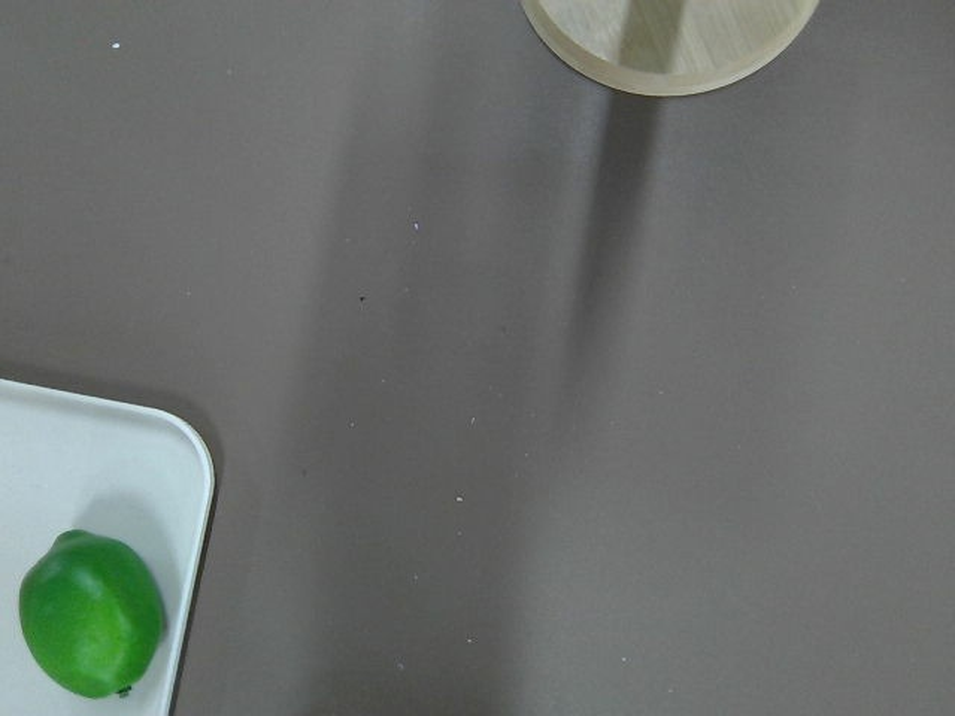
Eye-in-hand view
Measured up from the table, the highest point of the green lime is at 4.9cm.
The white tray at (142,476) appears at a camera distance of 33.3cm.
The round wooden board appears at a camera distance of 32.1cm.
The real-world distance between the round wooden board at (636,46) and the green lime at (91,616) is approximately 34.7cm.
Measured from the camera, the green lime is 28.8cm away.
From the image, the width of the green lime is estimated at 6.4cm.
